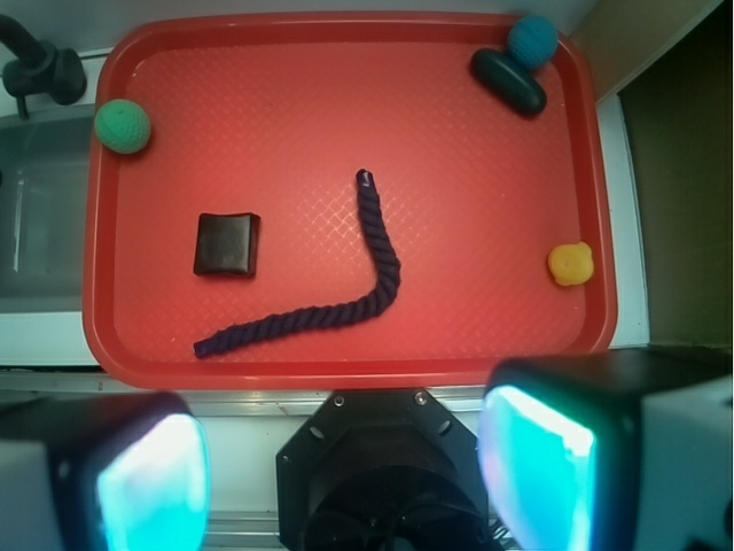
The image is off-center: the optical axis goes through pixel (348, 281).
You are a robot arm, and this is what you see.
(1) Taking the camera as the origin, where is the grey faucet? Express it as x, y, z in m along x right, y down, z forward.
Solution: [-0.245, -0.168, 0.272]
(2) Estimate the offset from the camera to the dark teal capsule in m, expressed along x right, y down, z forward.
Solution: [0.131, -0.161, 0.297]
